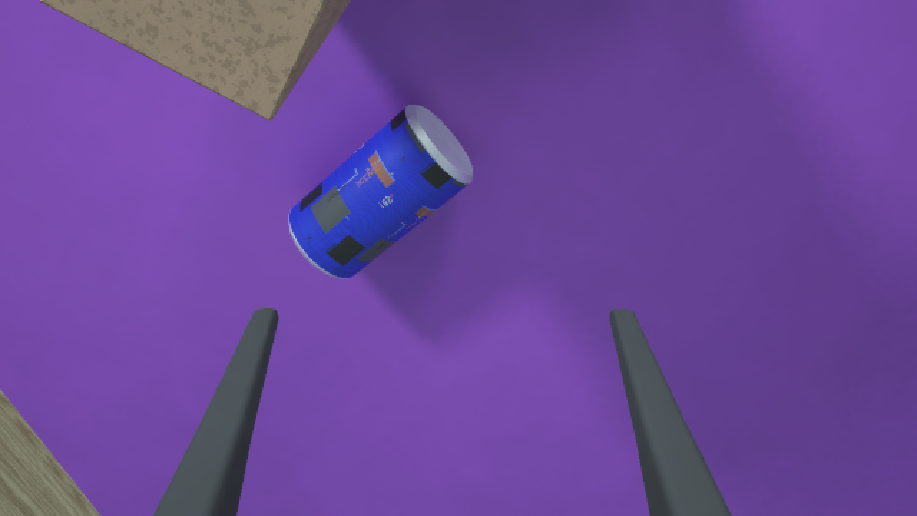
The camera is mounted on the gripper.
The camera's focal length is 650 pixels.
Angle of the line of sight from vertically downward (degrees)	32
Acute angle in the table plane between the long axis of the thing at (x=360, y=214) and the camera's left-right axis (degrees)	41
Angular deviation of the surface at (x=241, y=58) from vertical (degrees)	90
